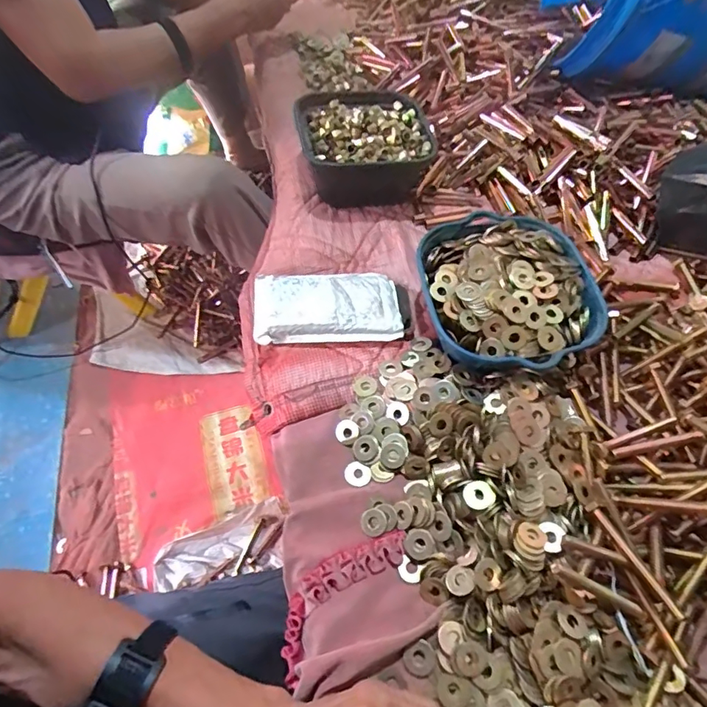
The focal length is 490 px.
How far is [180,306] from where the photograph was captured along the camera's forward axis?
3.634 ft

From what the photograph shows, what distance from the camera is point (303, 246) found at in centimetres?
61.7

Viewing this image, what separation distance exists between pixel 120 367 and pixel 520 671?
933mm

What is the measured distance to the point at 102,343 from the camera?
1046 mm

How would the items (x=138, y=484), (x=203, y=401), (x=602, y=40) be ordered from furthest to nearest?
1. (x=203, y=401)
2. (x=138, y=484)
3. (x=602, y=40)

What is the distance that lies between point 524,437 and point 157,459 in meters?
0.737

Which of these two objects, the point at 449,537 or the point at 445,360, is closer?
the point at 449,537

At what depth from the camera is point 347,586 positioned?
0.423 m

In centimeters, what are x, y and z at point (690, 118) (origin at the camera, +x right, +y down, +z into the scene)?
(48.6, -33.9, 70.4)

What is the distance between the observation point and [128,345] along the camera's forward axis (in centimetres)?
106.3

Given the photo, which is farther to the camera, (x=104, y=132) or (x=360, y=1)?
(x=360, y=1)

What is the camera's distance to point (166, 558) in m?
0.855

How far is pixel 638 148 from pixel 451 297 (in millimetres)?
413

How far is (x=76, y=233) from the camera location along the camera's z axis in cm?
83.0

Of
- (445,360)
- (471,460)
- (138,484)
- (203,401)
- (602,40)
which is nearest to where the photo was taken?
(471,460)

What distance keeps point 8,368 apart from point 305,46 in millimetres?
879

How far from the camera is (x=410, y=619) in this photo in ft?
1.366

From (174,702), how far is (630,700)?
339 millimetres

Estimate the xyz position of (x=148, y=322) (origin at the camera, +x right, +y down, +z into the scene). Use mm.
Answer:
(-466, -69, 1108)

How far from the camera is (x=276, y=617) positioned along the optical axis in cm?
44.6

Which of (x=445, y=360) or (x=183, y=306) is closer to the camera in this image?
(x=445, y=360)

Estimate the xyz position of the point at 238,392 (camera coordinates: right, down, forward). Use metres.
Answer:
(-0.241, 0.083, 1.025)

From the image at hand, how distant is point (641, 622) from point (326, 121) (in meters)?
0.642
